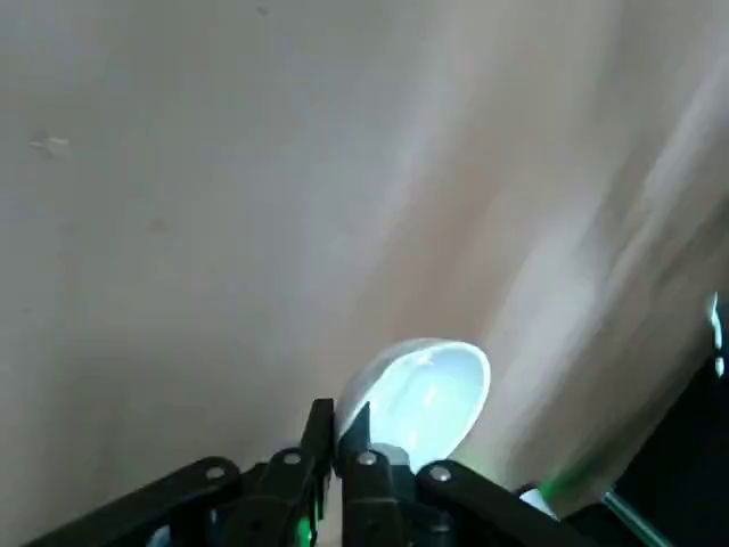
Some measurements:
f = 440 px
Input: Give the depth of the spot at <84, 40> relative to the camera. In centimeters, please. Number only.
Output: 22.2
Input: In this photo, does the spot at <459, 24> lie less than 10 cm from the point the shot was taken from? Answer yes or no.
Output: no
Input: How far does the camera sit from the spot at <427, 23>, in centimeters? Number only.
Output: 31.3
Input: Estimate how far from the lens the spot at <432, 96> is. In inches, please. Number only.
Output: 13.6
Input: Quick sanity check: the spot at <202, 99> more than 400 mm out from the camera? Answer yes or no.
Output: no
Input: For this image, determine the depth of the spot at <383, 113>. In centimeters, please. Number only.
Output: 32.9
